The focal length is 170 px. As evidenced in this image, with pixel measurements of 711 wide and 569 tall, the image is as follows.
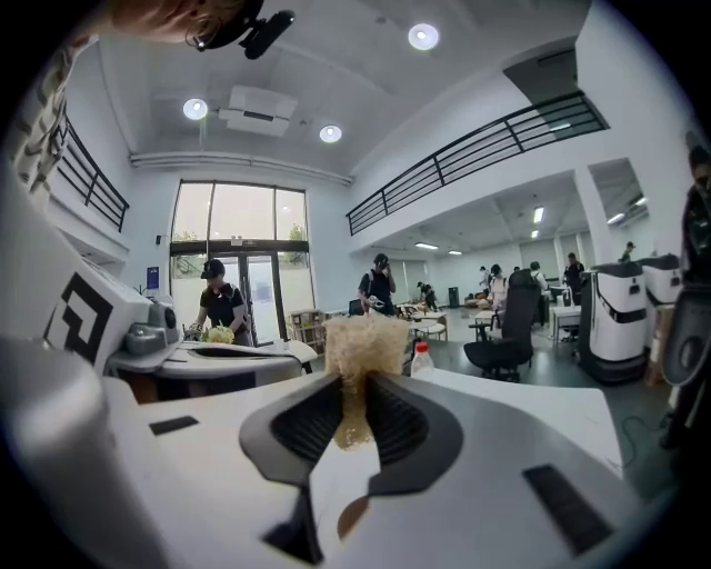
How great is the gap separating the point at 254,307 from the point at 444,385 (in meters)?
4.194

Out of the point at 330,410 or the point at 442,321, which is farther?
the point at 442,321

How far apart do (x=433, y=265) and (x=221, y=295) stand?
270.42 inches

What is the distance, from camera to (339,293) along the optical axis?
4606 millimetres

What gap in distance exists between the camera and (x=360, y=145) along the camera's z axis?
394.5cm

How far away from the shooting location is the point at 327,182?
4770 mm

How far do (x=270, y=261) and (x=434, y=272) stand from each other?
5944mm

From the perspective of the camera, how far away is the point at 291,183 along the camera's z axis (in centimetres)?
422.3

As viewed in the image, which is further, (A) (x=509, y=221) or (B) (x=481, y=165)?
(A) (x=509, y=221)

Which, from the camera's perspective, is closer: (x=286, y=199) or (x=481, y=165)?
(x=481, y=165)

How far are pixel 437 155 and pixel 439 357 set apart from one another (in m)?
3.785

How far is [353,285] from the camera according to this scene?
488.6 centimetres

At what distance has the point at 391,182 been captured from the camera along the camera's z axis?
11.869ft

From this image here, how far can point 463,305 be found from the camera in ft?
19.295

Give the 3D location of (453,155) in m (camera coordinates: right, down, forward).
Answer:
(1.846, -2.555, 2.462)

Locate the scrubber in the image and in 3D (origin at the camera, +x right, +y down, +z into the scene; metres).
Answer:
(368, 342), at (0.007, 0.035, 0.102)

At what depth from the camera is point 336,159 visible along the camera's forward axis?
14.563 ft

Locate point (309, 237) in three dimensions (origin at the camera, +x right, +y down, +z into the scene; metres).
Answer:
(-1.332, -1.394, 4.420)
